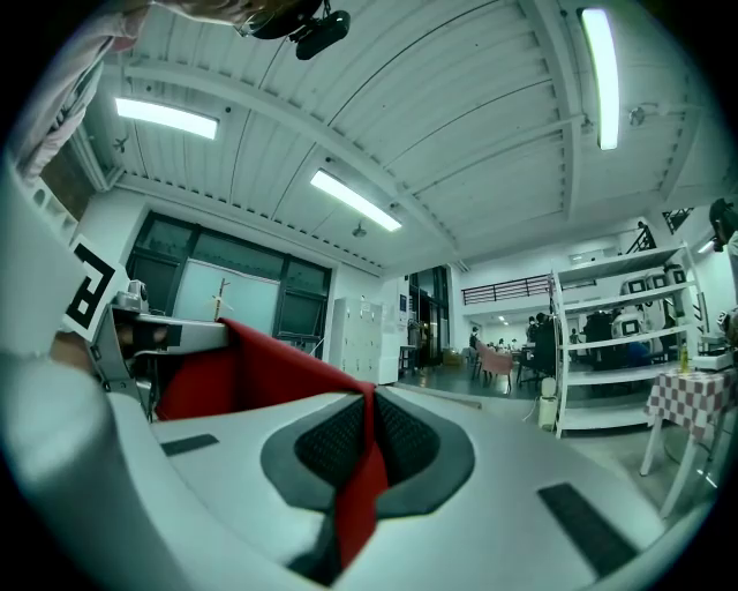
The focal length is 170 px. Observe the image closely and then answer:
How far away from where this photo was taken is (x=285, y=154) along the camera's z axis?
1.515 metres

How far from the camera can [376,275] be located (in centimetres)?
424.4

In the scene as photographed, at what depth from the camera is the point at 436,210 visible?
233.2cm

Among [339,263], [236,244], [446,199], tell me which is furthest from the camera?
[339,263]

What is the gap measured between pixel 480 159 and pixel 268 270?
144.75 inches

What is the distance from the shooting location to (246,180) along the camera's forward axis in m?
1.792

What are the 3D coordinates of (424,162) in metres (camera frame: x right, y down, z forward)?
(0.574, -1.480, 1.605)

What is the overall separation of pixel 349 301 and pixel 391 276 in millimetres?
1458

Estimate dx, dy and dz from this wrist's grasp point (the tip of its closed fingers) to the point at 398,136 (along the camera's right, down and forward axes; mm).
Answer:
(258, -1622, 1246)

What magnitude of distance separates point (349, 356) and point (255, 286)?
2.122m

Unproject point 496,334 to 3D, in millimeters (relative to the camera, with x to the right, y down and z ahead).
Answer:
(3953, 1219, 4835)

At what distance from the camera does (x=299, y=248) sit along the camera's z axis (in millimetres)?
3055

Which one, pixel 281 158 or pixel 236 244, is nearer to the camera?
pixel 281 158

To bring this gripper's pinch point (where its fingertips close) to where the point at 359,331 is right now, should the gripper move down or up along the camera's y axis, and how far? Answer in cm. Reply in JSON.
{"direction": "down", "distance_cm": 60.8}

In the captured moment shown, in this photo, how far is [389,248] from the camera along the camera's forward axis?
3476 millimetres

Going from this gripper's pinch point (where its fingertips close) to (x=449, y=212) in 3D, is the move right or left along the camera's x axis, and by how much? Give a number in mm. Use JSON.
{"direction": "right", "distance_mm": 1148}

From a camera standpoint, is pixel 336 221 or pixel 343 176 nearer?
pixel 343 176

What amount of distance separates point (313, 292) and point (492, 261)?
200.39 inches

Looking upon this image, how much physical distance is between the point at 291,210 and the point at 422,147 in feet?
6.805

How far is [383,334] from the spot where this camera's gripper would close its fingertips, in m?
3.565

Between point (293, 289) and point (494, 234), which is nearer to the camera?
point (494, 234)

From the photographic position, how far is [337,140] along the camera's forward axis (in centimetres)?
130.9

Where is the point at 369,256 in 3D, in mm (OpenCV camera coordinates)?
(-74, -887, 3869)

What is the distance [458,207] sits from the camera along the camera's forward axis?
2.198m

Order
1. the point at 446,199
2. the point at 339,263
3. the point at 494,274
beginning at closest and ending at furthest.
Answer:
the point at 446,199 → the point at 339,263 → the point at 494,274

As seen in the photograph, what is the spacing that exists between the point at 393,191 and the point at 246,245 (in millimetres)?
2743

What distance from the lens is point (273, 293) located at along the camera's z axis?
3015 mm
